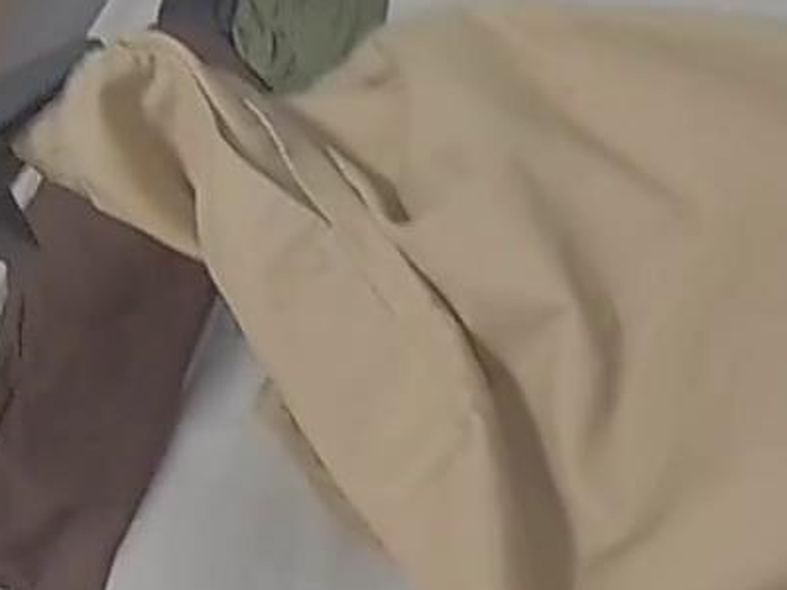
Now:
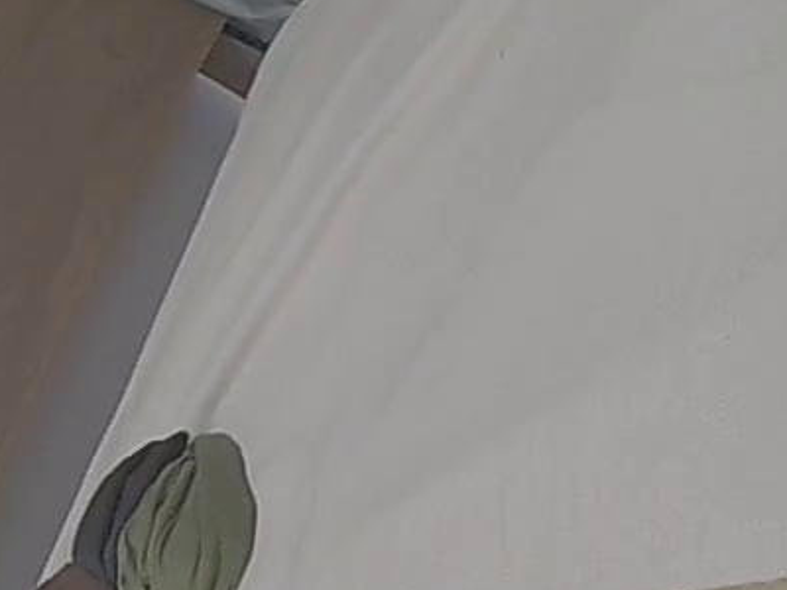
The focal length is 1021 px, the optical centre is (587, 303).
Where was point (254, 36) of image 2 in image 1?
out of view
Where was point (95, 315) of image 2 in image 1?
out of view
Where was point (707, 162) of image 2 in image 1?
out of view
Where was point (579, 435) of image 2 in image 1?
out of view
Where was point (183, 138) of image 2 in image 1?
out of view
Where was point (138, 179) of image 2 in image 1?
out of view
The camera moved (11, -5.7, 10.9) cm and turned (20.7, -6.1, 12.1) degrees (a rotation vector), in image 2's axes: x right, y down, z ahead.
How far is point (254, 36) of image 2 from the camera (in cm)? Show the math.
In image 1: out of view, so can't triangulate
Depth: about 144.9 cm
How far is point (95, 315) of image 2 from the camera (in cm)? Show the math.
In image 1: out of view, so can't triangulate
Depth: about 116.2 cm
